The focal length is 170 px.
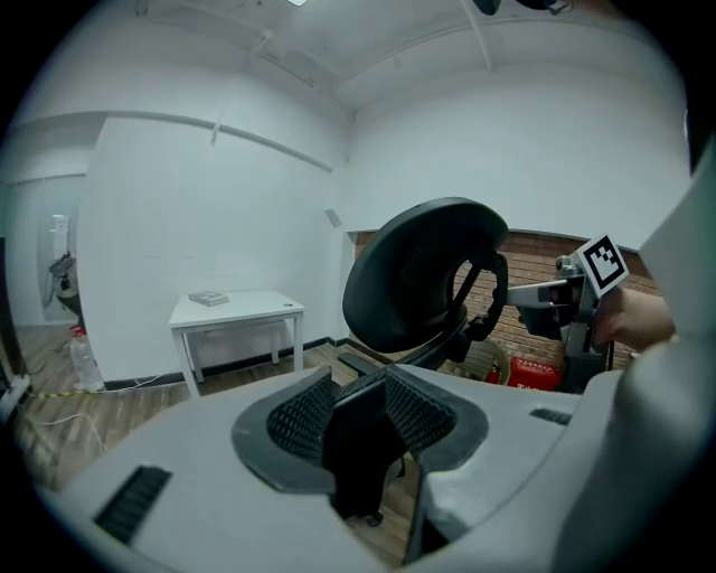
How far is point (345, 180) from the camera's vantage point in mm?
1856

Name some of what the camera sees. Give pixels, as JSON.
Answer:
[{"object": "backrest", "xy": [424, 279]}]

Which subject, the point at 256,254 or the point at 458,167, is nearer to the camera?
the point at 458,167

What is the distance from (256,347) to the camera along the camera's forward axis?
147.3 cm

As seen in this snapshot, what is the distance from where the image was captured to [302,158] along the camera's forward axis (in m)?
1.465

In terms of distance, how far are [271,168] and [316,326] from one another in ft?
5.775

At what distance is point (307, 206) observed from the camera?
5.364 ft

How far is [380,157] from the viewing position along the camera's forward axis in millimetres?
1527

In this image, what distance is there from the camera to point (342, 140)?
1.704m

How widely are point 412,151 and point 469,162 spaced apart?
55.0 cm

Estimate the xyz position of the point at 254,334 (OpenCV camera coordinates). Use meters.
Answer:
(-1.004, 0.479, 1.441)

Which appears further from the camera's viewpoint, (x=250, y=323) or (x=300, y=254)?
(x=300, y=254)

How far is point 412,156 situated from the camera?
1.315 m

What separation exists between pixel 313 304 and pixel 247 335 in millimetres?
780

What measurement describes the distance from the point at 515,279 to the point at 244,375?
241.9 centimetres

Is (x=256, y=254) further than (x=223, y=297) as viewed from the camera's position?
Yes

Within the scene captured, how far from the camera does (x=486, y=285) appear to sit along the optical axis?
44.40 inches

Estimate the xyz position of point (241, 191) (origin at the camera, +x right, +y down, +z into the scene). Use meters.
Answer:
(-0.991, -0.779, 1.149)
